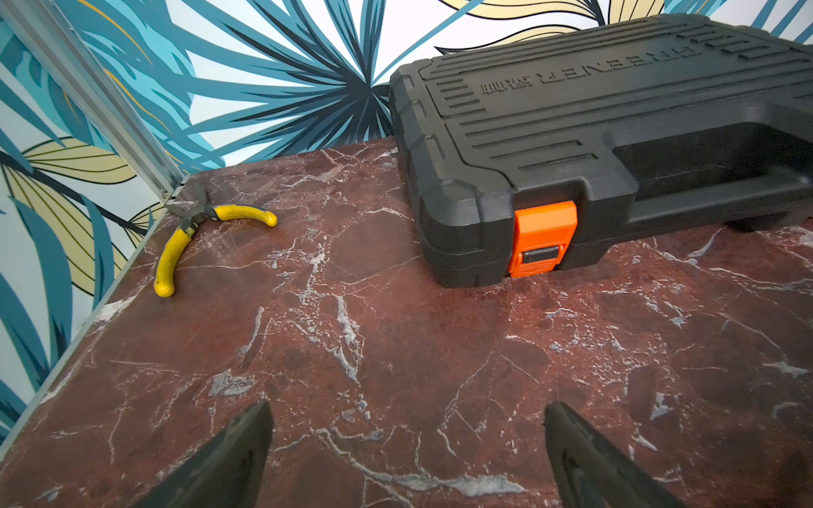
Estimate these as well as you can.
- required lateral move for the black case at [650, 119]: right
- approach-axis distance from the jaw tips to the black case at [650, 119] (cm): 15.6
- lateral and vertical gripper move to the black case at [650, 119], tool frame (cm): 17.2 to the right / 7.7 up
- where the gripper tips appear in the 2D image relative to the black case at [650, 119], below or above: below
